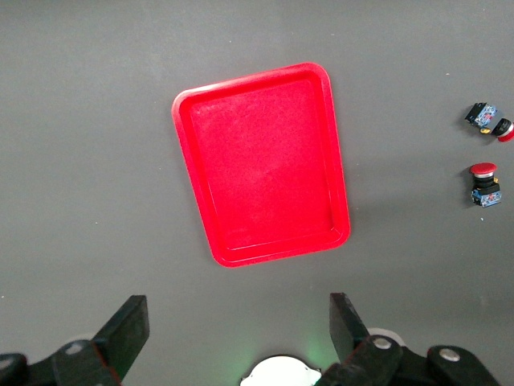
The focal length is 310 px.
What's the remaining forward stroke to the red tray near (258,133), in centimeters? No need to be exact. 40 cm.
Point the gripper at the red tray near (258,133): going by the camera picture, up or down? Up.
